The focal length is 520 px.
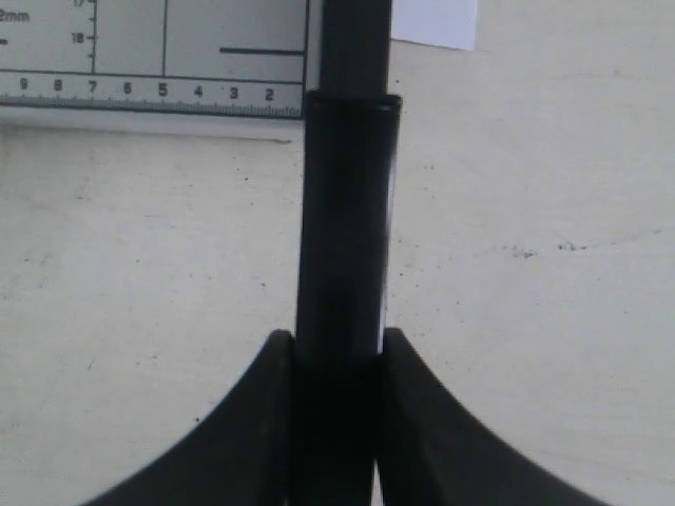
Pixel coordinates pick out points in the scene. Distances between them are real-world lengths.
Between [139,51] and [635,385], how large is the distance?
19.4cm

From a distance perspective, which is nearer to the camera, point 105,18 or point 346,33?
point 346,33

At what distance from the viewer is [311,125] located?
3.70 inches

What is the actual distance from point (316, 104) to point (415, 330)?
11.3 cm

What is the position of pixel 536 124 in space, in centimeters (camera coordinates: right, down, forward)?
(6.8, -3.6, 17.8)

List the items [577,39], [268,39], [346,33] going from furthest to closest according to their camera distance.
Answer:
[577,39], [268,39], [346,33]

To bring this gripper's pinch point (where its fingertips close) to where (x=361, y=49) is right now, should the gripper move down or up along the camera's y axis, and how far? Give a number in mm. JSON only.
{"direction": "up", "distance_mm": 65}

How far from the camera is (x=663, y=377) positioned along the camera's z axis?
0.599 feet

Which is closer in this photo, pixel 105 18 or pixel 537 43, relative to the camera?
pixel 105 18

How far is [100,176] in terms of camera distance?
0.19m

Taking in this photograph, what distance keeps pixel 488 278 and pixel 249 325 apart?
0.285 feet

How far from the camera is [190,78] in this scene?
0.14 metres

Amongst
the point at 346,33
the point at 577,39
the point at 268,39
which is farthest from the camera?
the point at 577,39

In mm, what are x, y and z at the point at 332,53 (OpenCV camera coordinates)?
(-1, -33, 96)

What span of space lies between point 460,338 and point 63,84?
0.15m

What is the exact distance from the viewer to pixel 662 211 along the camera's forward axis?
17.8 centimetres

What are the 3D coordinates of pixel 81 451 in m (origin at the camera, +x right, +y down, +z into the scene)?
(-0.094, 0.082, 0.195)

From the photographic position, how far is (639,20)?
0.569 feet

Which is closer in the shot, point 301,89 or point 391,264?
point 301,89

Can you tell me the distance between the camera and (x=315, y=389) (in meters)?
0.09

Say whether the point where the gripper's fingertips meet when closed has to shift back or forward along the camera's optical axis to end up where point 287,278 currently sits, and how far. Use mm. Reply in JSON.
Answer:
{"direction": "forward", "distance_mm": 66}

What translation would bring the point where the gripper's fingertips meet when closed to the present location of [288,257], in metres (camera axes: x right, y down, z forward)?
(-0.016, -0.022, 0.065)

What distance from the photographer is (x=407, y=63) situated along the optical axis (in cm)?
17.8

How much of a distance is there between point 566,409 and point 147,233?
16.1 cm

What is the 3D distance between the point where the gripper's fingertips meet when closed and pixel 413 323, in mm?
71

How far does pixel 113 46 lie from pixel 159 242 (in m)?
0.07

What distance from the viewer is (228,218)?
185mm
